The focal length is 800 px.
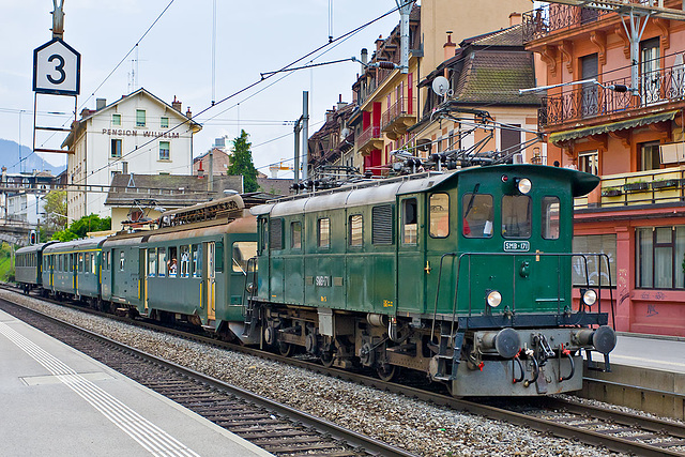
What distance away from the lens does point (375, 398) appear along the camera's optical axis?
39.4 feet

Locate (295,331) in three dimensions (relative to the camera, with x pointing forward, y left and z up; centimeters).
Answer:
(1666, 98, -215)

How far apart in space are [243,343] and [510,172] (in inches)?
351

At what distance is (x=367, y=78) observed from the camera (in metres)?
51.0

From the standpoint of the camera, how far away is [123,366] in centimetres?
1596

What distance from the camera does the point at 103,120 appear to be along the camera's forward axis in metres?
77.6

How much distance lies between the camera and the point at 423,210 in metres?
11.8

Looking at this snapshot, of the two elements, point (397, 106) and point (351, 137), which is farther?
point (351, 137)

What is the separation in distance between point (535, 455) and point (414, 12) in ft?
116

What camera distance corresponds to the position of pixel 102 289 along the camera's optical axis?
32.1m

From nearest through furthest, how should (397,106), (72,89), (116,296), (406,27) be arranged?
1. (72,89)
2. (406,27)
3. (116,296)
4. (397,106)

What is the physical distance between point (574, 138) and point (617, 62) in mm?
2645

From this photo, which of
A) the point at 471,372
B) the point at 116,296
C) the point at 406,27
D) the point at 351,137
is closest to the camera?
the point at 471,372

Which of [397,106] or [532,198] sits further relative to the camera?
[397,106]

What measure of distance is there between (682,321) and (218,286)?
12260 mm

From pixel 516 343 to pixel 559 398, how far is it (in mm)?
1930

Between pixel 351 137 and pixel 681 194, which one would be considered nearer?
pixel 681 194

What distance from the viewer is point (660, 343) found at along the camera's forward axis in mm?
19766

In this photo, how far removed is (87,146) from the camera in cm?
7675

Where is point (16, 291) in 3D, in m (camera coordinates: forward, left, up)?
(57.91, 23.73, -4.60)

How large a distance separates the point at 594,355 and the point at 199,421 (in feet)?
30.4

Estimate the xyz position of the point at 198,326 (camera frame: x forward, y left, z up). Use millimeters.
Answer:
(24078, 4359, -2981)

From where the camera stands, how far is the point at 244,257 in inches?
743
